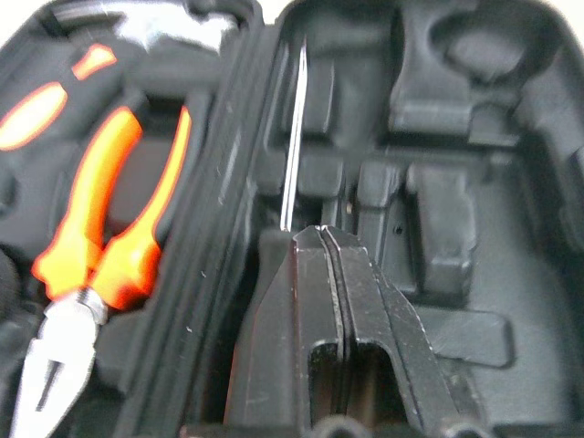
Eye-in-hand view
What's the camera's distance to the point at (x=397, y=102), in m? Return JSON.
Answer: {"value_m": 0.158}
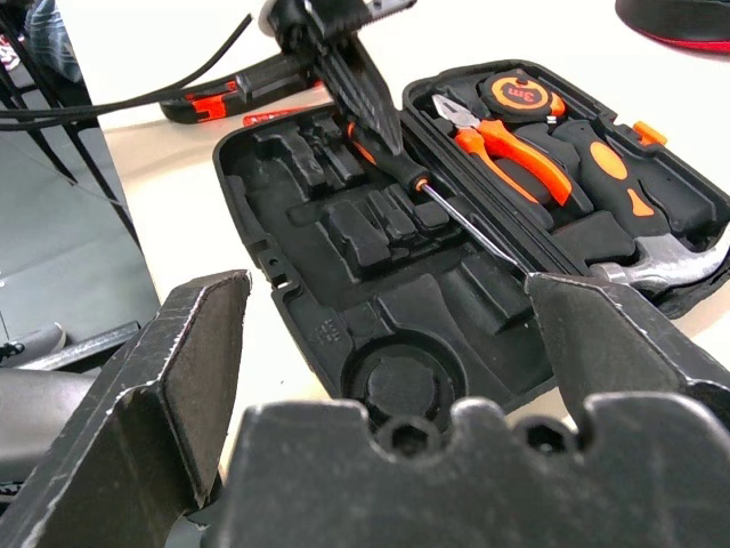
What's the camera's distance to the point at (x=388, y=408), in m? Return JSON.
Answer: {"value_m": 0.215}
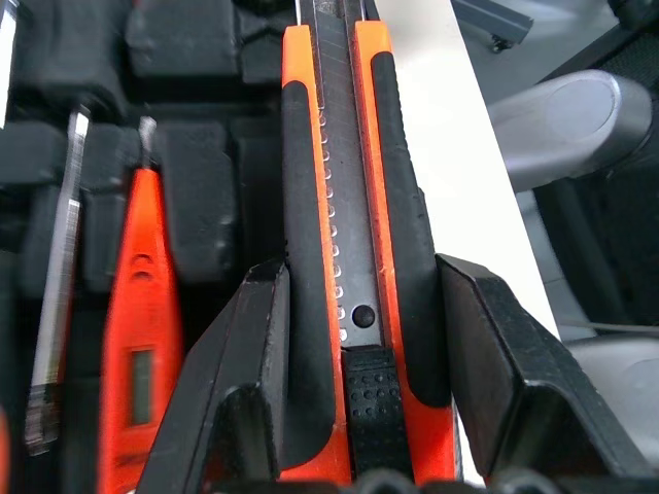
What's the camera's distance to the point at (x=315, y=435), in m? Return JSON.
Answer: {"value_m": 0.083}
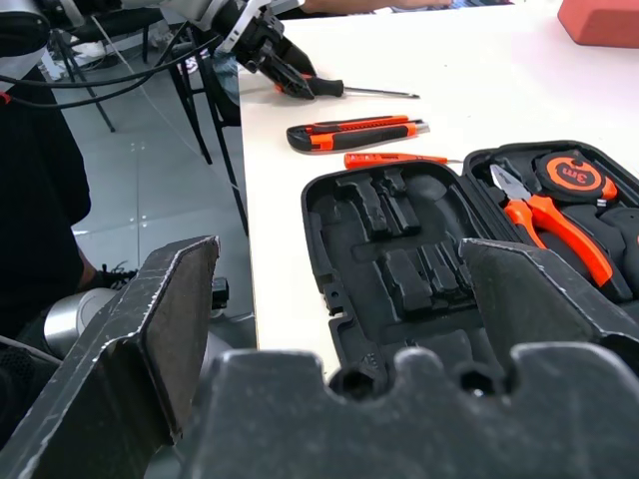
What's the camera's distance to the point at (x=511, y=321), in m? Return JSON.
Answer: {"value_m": 0.079}
